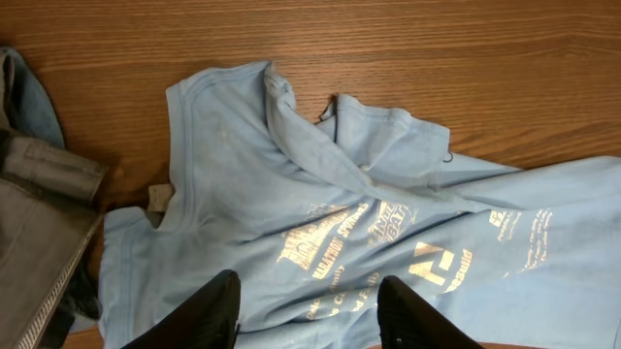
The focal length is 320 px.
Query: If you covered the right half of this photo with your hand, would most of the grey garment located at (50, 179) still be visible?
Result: yes
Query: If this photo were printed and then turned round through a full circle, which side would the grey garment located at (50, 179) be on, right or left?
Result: left
